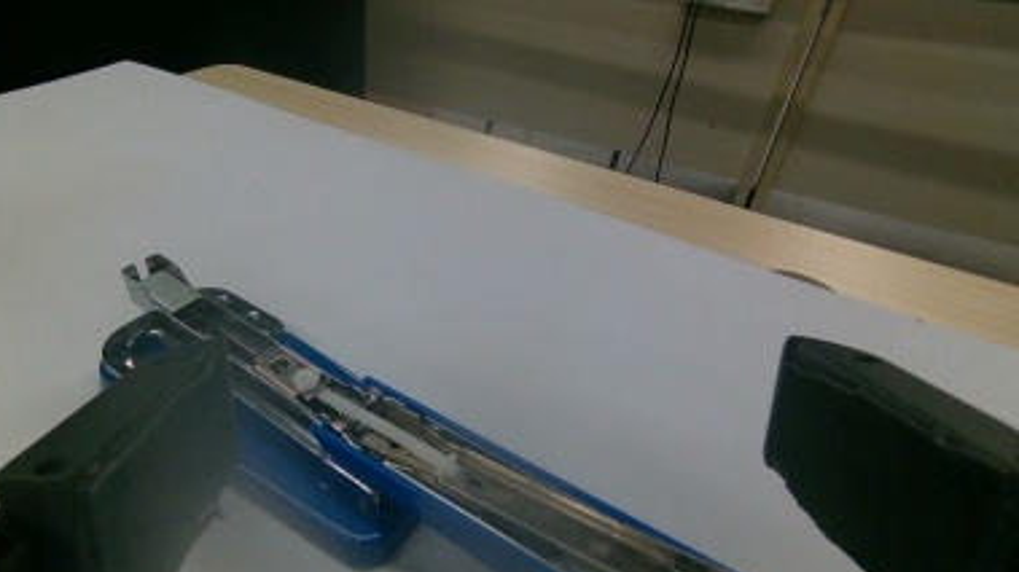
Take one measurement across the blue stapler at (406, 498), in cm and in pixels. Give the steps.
Actual size ≈ 4.7 cm
Opposite edges: (370, 565), (450, 420)
Size in pixels = sqrt((450 - 370)^2 + (565 - 420)^2) = 166 px
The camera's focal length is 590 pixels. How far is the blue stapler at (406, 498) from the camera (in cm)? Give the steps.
Depth = focal length * actual size / size in pixels = 590 * 4.7 / 166 = 16.7 cm
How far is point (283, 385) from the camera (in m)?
0.176
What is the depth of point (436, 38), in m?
1.464
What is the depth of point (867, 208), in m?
1.216
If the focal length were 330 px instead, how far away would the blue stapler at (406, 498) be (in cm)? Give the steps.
Depth = focal length * actual size / size in pixels = 330 * 4.7 / 166 = 9.3 cm
